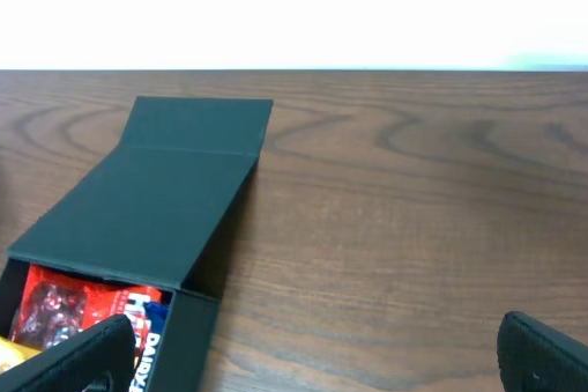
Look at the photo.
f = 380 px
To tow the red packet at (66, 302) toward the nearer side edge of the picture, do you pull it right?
no
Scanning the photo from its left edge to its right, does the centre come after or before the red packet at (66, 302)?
after
